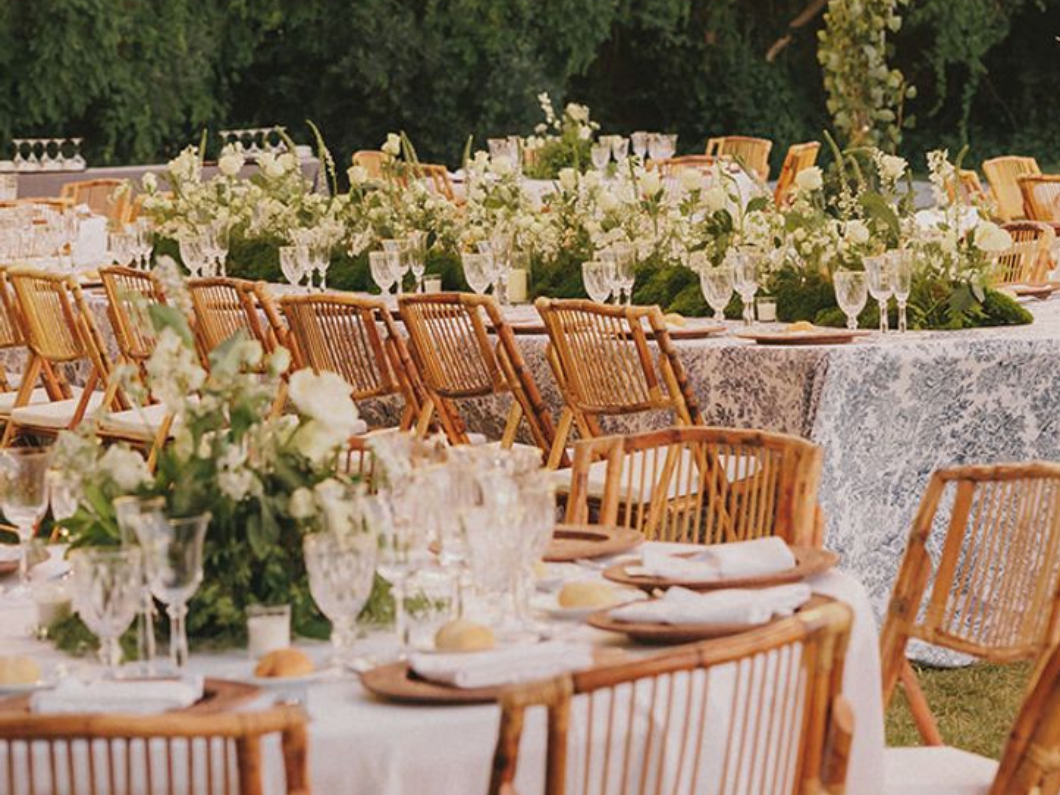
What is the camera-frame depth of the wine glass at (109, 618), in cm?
315.4
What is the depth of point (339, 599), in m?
3.201
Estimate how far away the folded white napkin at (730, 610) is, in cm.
334.8
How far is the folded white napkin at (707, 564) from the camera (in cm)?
368.6
